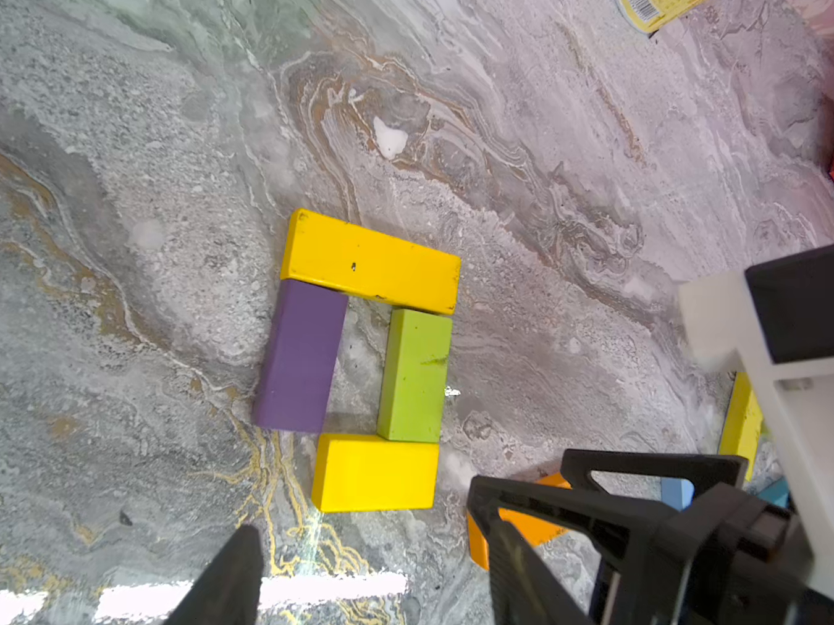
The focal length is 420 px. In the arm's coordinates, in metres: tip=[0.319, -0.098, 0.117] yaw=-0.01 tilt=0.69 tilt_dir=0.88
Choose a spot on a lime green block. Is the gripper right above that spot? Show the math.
Lime green block: at (420, 332)
Spot straight below the gripper: (269, 437)
Gap right in the picture ≈ 0.071 m
Gap up in the picture ≈ 0.044 m
Picture right, in the arm's axes = (cos(yaw), sin(yaw)) = (cos(-0.01), sin(-0.01)) = (1.000, -0.010)
Picture up, in the arm's axes = (-sin(yaw), cos(yaw)) = (0.010, 1.000)
Move = gap right × picture right + gap up × picture up = 0.071 × (1.000, -0.010) + 0.044 × (0.010, 1.000) = (0.071, 0.043) m
Goal = tip + move = (0.319, -0.098) + (0.071, 0.043) = (0.390, -0.055) m
Length of the move = √(0.071² + 0.043²) = 0.083 m
Lined up (within 0.02 m)? 0.083 ≥ 0.02, so no
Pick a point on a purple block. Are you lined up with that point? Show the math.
Purple block: at (309, 311)
Spot straight below the gripper: (269, 437)
Gap right in the picture ≈ 0.013 m
Gap up in the picture ≈ 0.053 m
Picture right, in the arm's axes = (cos(yaw), sin(yaw)) = (cos(-0.01), sin(-0.01)) = (1.000, -0.010)
Picture up, in the arm's axes = (-sin(yaw), cos(yaw)) = (0.010, 1.000)
Move = gap right × picture right + gap up × picture up = 0.013 × (1.000, -0.010) + 0.053 × (0.010, 1.000) = (0.014, 0.053) m
Goal = tip + move = (0.319, -0.098) + (0.014, 0.053) = (0.333, -0.045) m
Length of the move = √(0.014² + 0.053²) = 0.055 m
Lined up (within 0.02 m)? 0.055 ≥ 0.02, so no
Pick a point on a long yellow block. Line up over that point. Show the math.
Long yellow block: at (346, 257)
Spot straight below the gripper: (269, 437)
Gap right in the picture ≈ 0.030 m
Gap up in the picture ≈ 0.076 m
Picture right, in the arm's axes = (cos(yaw), sin(yaw)) = (cos(-0.01), sin(-0.01)) = (1.000, -0.010)
Picture up, in the arm's axes = (-sin(yaw), cos(yaw)) = (0.010, 1.000)
Move = gap right × picture right + gap up × picture up = 0.030 × (1.000, -0.010) + 0.076 × (0.010, 1.000) = (0.031, 0.076) m
Goal = tip + move = (0.319, -0.098) + (0.031, 0.076) = (0.350, -0.022) m
Length of the move = √(0.031² + 0.076²) = 0.082 m
Lined up before moving (within 0.02 m)? 0.082 ≥ 0.02, so no
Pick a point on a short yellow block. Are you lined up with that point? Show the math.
Short yellow block: at (745, 419)
Spot straight below the gripper: (269, 437)
Gap right in the picture ≈ 0.399 m
Gap up in the picture ≈ -0.027 m (measured in the arm's xy plane; from this camera angle, the point appears above the landing spot)
Picture right, in the arm's axes = (cos(yaw), sin(yaw)) = (cos(-0.01), sin(-0.01)) = (1.000, -0.010)
Picture up, in the arm's axes = (-sin(yaw), cos(yaw)) = (0.010, 1.000)
Move = gap right × picture right + gap up × picture up = 0.399 × (1.000, -0.010) + (-0.027) × (0.010, 1.000) = (0.399, -0.031) m
Goal = tip + move = (0.319, -0.098) + (0.399, -0.031) = (0.718, -0.129) m
Length of the move = √(0.399² + (-0.031)²) = 0.400 m
Lined up (within 0.02 m)? 0.400 ≥ 0.02, so no
